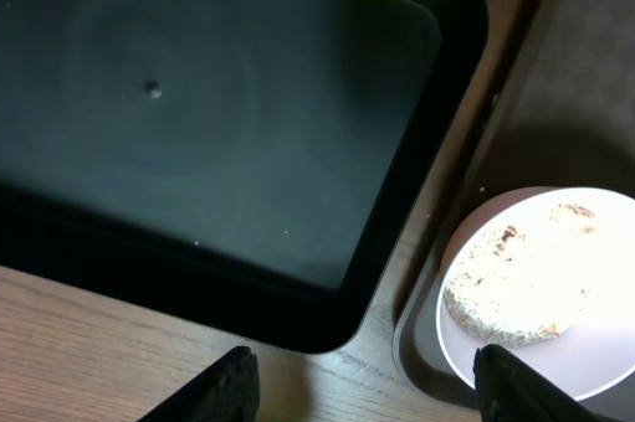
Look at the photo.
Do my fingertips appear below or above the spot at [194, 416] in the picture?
above
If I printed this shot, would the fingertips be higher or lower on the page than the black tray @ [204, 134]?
lower
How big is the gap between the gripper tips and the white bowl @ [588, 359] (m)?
about 0.189 m
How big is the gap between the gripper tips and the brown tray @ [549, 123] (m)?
about 0.176 m
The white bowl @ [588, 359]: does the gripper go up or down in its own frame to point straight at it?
down
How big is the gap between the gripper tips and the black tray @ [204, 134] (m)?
about 0.159 m
